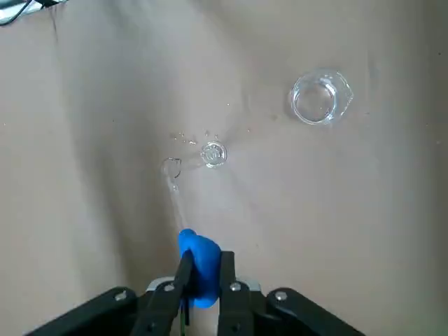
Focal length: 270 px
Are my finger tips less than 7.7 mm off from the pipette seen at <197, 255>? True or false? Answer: False.
